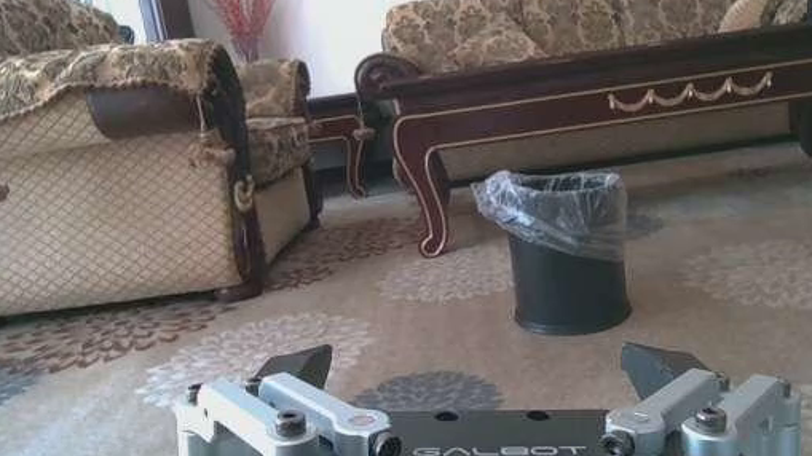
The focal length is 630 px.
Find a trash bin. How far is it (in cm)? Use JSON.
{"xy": [565, 220], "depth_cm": 110.6}
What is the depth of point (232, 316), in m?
1.536
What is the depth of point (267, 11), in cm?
365.2
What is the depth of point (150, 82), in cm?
138.3
